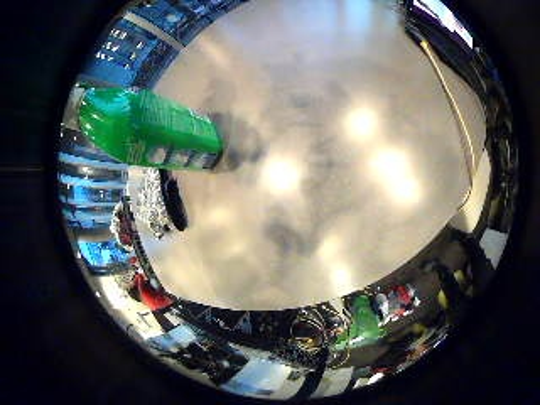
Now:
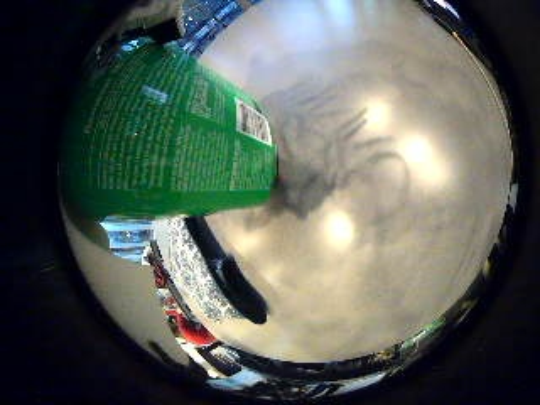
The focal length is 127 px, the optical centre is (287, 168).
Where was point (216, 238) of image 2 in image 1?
[171, 169]
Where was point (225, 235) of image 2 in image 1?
[176, 166]
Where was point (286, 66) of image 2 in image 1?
[232, 67]
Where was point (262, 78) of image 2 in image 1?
[219, 72]
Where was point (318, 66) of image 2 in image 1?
[245, 70]
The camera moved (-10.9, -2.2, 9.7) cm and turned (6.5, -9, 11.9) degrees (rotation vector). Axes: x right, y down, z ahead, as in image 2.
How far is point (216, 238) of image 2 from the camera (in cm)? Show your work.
In image 1: (171, 169)
Lens distortion: too large to triangulate
Estimated depth: about 14.9 cm
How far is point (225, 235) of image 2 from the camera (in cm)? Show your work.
In image 1: (176, 166)
Lens distortion: too large to triangulate
Estimated depth: about 14.2 cm
